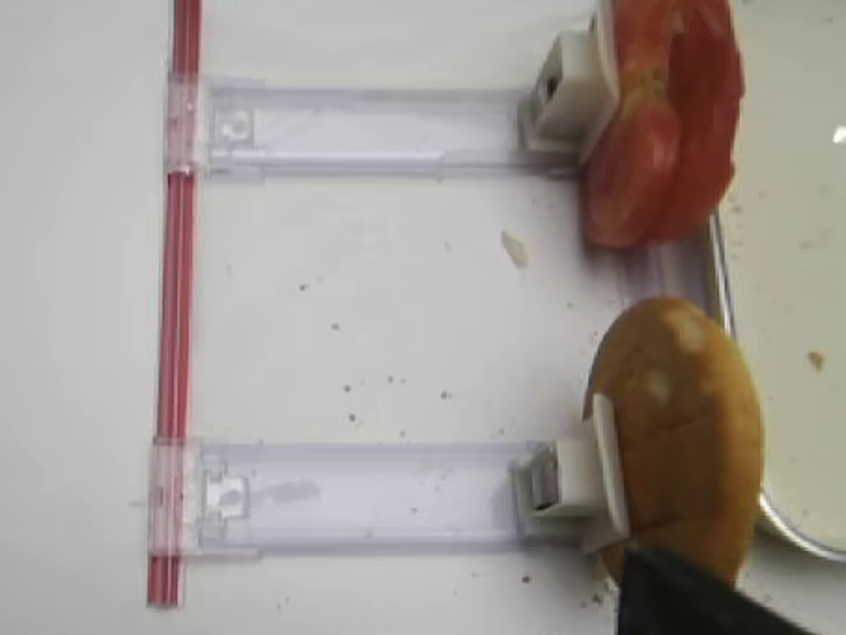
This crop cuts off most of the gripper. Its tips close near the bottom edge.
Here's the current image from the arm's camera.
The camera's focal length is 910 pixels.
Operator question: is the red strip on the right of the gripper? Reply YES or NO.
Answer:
NO
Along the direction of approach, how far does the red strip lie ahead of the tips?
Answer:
roughly 6 inches
